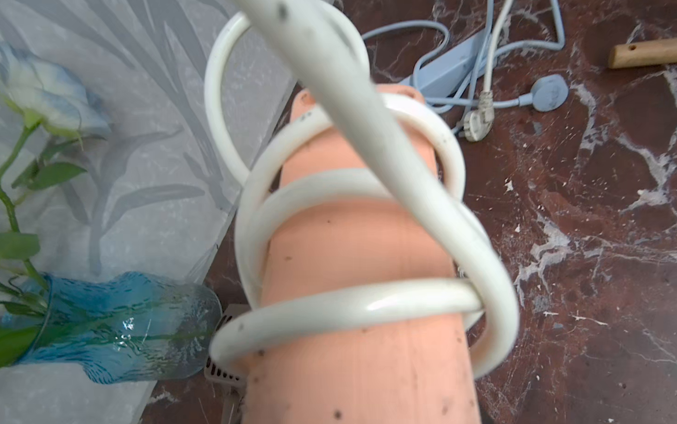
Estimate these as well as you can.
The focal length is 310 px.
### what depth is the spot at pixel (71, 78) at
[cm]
31.1 cm

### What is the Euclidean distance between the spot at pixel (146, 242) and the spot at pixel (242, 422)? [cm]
48.1 cm

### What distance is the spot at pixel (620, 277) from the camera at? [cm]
27.2 cm

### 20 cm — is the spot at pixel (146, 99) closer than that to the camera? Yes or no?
no

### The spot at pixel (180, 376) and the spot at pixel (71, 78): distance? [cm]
34.6 cm

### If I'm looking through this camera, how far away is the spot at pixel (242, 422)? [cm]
6.4 cm

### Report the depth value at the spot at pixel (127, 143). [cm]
43.3 cm

